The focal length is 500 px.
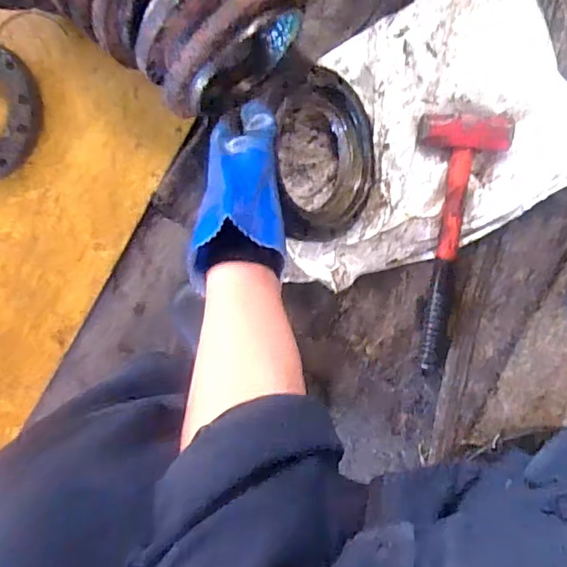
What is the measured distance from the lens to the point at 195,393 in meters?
0.34

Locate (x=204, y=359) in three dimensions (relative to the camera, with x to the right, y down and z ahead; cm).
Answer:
(-5.5, 5.3, 35.6)

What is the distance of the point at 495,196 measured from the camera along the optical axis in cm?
60.6

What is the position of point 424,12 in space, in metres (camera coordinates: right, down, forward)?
(0.167, -0.321, 0.564)

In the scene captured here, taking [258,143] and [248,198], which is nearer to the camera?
[248,198]

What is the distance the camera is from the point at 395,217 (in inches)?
24.64

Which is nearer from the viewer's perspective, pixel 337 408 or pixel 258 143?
pixel 258 143

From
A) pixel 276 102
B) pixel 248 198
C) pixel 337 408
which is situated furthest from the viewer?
pixel 337 408

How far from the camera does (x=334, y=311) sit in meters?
0.69

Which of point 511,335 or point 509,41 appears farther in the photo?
point 511,335

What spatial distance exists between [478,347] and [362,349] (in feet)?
0.50

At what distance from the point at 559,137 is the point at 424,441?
426mm

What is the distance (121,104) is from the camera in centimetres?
68.4

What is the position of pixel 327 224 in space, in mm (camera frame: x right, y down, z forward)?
(55, -75, 605)

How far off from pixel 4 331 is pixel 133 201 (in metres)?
0.30

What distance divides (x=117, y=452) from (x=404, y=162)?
466mm

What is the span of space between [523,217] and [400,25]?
28.5cm

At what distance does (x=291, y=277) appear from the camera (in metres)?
0.68

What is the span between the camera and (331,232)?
600 mm

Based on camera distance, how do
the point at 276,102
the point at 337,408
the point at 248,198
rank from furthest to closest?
the point at 337,408
the point at 276,102
the point at 248,198

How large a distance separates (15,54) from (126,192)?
9.58 inches

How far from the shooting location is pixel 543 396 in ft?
2.13

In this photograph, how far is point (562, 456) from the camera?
339 millimetres
